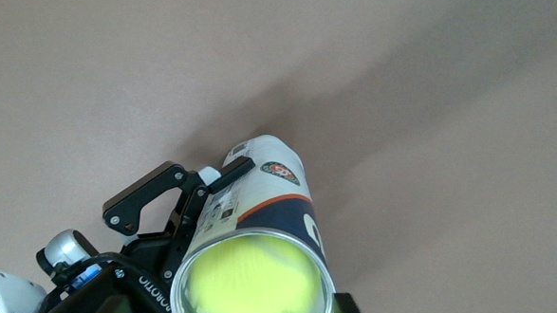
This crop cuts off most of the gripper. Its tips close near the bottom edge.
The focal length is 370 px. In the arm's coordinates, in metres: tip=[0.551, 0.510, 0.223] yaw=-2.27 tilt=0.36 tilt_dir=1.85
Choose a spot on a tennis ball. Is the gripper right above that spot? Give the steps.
Tennis ball: at (254, 295)
Spot straight below the gripper: (244, 267)
Offset right in the picture ≈ 0.006 m
Offset up in the picture ≈ -0.016 m
Picture right, in the arm's axes = (cos(yaw), sin(yaw)) = (cos(-2.27), sin(-2.27)) = (-0.644, -0.765)
Picture up, in the arm's axes = (-sin(yaw), cos(yaw)) = (0.765, -0.644)
Move = offset right × picture right + offset up × picture up = 0.006 × (-0.644, -0.765) + (-0.016) × (0.765, -0.644) = (-0.016, 0.006) m
Target = tip + move = (0.551, 0.510) + (-0.016, 0.006) = (0.535, 0.516) m
Length of the move = √((-0.016)² + 0.006²) = 0.017 m
Lined up (within 0.02 m)? 0.017 < 0.02, so yes
